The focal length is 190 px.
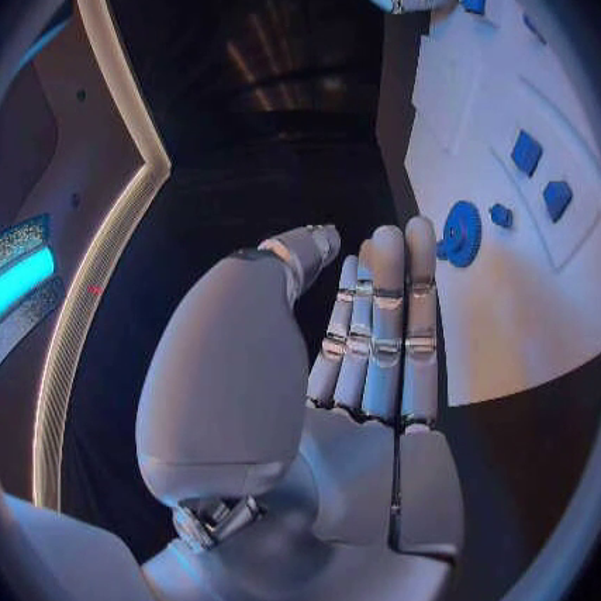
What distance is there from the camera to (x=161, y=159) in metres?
1.103

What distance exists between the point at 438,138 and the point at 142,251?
4.477 ft

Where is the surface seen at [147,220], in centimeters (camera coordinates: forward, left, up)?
(101.6, 105.1, 43.9)

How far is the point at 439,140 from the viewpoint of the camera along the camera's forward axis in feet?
0.591

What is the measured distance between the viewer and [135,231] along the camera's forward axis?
3.265 feet

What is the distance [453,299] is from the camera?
0.189 m

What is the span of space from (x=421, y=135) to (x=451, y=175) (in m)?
0.106

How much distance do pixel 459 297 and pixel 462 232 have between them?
2.39 inches

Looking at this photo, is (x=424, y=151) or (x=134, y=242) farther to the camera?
(x=134, y=242)

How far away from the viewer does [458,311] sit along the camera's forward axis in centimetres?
18.0

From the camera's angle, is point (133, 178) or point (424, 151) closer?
point (424, 151)

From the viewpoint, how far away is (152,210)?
41.24 inches

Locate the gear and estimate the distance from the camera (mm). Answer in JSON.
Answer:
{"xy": [460, 232], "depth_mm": 153}

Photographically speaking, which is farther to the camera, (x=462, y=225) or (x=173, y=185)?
(x=173, y=185)

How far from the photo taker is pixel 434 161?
0.674 ft

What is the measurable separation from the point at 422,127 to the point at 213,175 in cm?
122.6

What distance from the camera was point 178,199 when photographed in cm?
104.0

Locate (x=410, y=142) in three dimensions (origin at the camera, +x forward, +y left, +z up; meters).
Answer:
(0.275, -0.205, 0.231)
